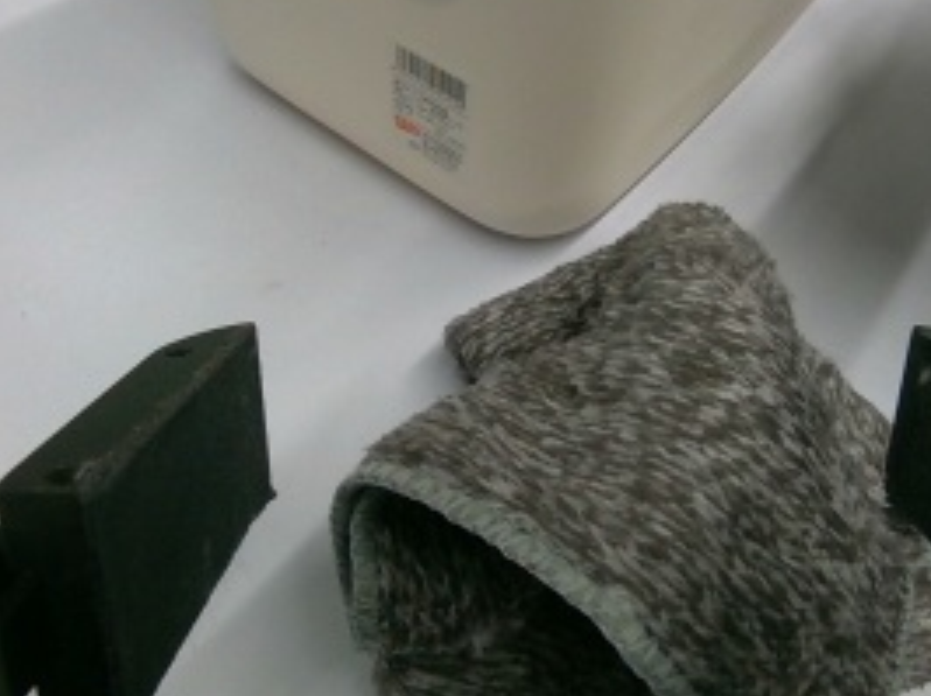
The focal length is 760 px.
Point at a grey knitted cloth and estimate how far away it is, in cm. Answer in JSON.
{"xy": [631, 561], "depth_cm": 11.2}
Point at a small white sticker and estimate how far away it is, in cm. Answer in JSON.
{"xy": [432, 92], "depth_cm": 21.4}
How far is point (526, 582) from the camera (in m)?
0.14
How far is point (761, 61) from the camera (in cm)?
33.0
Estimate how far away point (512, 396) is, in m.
0.14
